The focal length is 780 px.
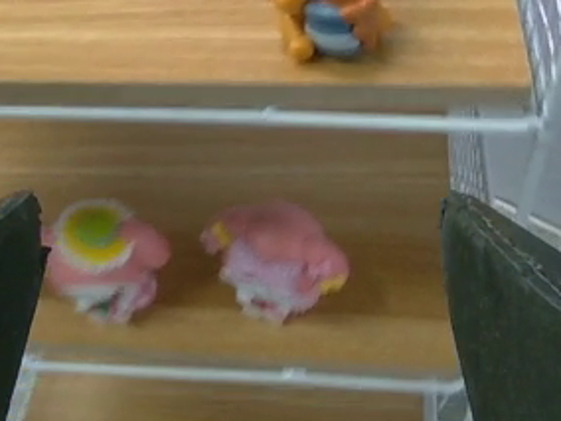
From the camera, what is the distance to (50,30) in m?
0.226

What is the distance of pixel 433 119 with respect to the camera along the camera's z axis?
0.681 feet

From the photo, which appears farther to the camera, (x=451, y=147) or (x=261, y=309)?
(x=451, y=147)

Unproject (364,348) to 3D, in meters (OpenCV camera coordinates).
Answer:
(0.035, 0.057, 0.336)

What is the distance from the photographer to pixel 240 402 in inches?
22.95

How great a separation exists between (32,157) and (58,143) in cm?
1.6

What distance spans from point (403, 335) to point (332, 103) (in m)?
0.158

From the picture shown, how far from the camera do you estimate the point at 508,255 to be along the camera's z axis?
11.0 cm

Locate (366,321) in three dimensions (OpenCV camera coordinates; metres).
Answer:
(0.037, 0.047, 0.344)

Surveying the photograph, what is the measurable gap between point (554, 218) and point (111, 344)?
1.497 ft

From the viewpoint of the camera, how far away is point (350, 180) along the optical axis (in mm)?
393

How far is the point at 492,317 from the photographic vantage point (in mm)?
116

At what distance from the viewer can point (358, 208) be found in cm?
38.2

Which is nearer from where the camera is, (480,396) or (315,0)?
(480,396)

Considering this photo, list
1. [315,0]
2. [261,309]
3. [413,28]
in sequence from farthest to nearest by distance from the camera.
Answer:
[261,309], [413,28], [315,0]

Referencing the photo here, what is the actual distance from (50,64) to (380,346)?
188mm

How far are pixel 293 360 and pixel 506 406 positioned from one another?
230 millimetres

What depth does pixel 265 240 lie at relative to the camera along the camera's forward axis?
1.005 feet

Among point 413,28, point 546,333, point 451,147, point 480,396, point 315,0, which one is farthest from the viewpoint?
point 451,147

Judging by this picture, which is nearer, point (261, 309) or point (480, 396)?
point (480, 396)

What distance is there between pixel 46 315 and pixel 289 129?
156mm

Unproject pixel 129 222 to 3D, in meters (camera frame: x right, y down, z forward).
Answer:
(-0.062, 0.004, 0.321)

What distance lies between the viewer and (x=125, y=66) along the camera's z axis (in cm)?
21.4
